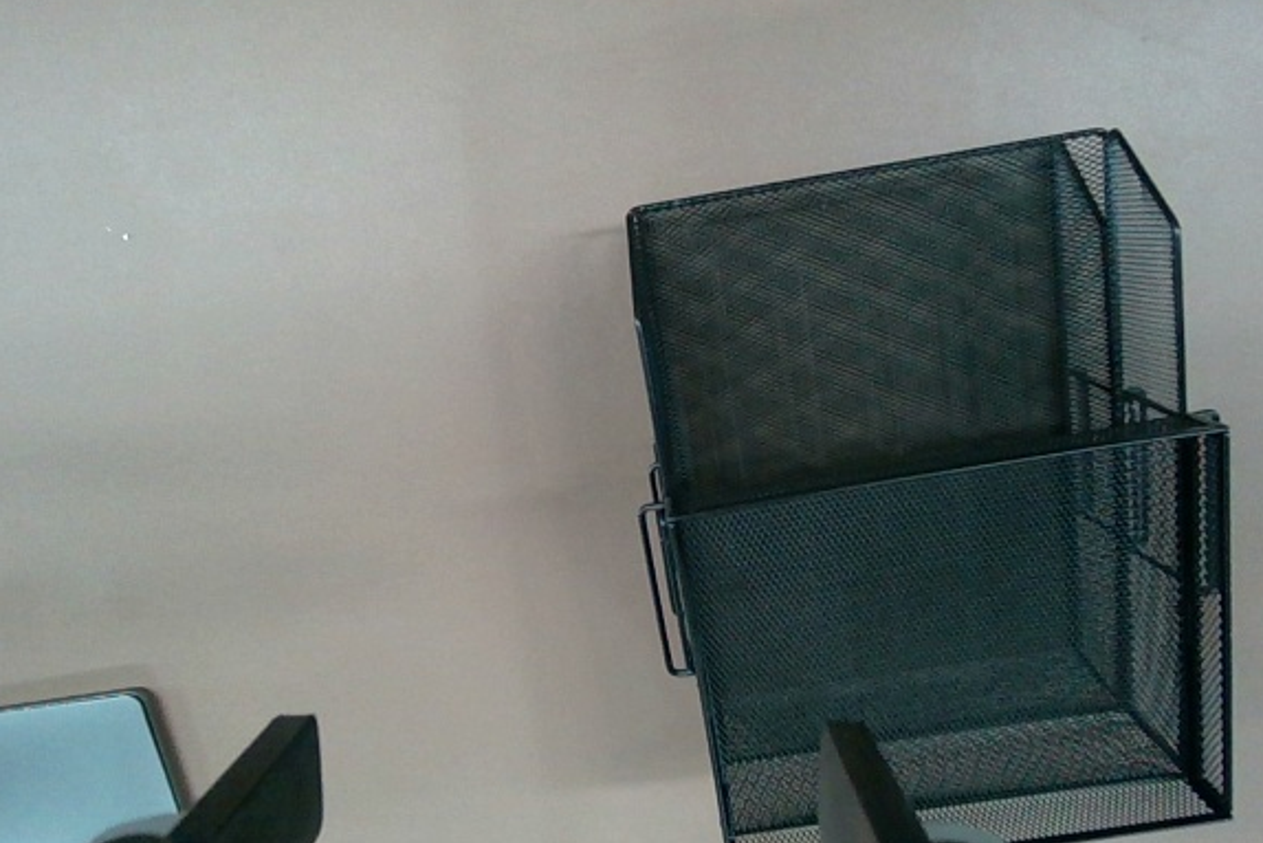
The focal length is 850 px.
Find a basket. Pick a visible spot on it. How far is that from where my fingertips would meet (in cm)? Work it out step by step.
Where the fingertips would meet: pixel (578, 742), depth ≈ 16.4 cm
Basket: pixel (934, 518), depth ≈ 53.2 cm
Forward = object depth - fingertip depth = 53.2 - 16.4 = 36.8 cm
Right of the fingertips ≈ 19.8 cm
Down from the fingertips ≈ -0.6 cm
Total distance = sqrt(forward^2 + right^2 + down^2) = sqrt(36.8^2 + 19.8^2 + (-0.6)^2) = 41.8 cm
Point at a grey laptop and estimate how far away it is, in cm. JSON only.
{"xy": [29, 782], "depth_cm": 58.6}
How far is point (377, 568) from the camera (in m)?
0.55
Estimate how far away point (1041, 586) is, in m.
0.54
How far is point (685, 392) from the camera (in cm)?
52.0
